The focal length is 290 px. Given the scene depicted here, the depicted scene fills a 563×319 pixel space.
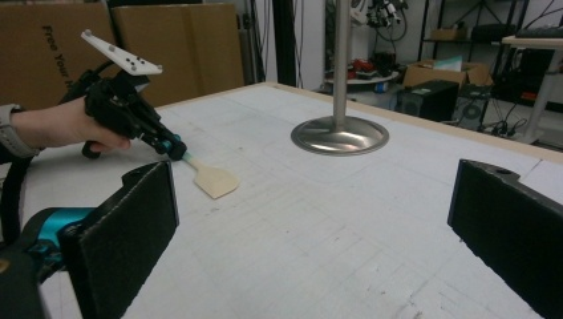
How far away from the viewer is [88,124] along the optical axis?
36.7 cm

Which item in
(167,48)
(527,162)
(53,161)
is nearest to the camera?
(527,162)

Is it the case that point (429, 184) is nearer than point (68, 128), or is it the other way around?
point (429, 184)

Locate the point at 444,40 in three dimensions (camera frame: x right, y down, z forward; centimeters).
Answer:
(163.2, -118.7, 286.8)

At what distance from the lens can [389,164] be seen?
356 millimetres

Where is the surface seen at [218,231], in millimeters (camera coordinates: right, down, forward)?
(-58, 67, 265)

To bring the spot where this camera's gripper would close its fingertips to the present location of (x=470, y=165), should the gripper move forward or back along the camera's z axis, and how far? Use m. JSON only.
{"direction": "back", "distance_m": 0.030}

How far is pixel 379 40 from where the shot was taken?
348.7cm

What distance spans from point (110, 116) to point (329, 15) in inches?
109.58

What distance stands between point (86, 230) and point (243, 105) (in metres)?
0.58

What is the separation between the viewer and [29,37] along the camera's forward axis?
1.29 m

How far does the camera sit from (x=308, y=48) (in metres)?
2.52

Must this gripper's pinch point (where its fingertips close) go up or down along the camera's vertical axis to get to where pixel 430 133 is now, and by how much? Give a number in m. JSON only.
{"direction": "up", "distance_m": 0.045}

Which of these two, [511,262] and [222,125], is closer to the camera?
[511,262]

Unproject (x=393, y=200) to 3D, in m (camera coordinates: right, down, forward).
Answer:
(0.114, 0.041, 0.291)

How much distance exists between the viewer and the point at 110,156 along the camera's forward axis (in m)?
0.43

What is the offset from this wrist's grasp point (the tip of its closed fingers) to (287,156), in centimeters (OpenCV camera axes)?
(0.0, -1.1, 28.0)

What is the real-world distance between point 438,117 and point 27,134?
1.85m

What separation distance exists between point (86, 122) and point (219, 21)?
1.57 metres

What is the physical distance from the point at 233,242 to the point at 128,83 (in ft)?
0.80

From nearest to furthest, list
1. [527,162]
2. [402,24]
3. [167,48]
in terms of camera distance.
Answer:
[527,162]
[167,48]
[402,24]

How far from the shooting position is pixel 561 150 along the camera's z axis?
1.63 meters

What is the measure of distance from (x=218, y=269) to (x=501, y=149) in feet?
1.23

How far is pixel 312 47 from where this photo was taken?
2.55 meters

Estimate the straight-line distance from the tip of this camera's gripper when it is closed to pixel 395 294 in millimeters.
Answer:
139

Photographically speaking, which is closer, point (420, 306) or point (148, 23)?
point (420, 306)

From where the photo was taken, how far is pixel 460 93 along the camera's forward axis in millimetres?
1720
